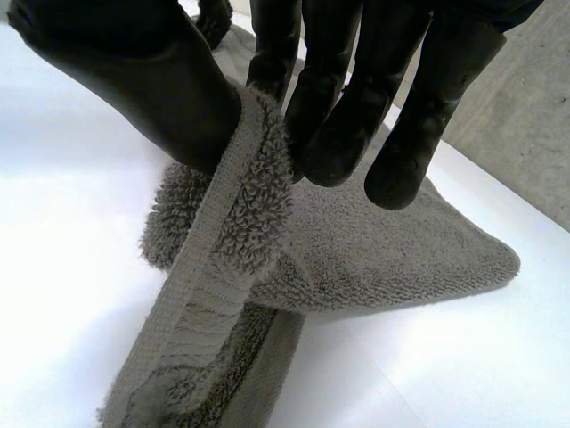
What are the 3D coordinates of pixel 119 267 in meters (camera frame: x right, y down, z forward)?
(-0.085, 0.030, 0.183)

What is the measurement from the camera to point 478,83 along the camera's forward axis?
0.628m

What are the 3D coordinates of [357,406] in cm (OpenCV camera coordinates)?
(3.8, 9.9, 17.7)

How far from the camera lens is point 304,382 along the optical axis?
175mm

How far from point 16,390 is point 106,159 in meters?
0.150

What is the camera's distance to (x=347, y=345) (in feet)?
0.661

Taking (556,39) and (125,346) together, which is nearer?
(125,346)

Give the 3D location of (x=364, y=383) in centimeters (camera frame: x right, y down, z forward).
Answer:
(4.5, 9.3, 18.9)

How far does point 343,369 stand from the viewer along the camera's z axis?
190mm

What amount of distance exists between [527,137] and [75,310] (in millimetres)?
683

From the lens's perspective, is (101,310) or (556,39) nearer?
(101,310)

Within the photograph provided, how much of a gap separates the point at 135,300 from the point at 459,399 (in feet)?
0.633

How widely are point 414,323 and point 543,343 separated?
14.0 centimetres

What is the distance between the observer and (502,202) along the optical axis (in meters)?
0.544

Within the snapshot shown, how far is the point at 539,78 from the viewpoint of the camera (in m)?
0.563

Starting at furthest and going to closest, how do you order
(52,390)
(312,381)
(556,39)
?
(556,39), (312,381), (52,390)

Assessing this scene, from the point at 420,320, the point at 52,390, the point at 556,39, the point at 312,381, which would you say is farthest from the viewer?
the point at 556,39

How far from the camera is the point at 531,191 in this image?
1.937 ft

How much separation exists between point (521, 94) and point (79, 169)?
2.177ft

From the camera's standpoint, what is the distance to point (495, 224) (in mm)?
469

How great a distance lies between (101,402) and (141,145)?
0.178m

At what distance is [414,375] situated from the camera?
207 millimetres
